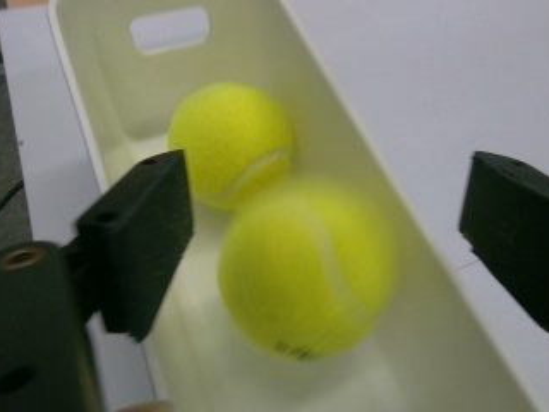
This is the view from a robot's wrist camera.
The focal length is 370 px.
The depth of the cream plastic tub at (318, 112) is 17 cm.
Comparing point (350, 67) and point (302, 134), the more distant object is point (350, 67).
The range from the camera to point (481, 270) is 21 cm.
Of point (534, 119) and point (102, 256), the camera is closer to point (102, 256).
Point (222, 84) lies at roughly 19 cm from the camera.
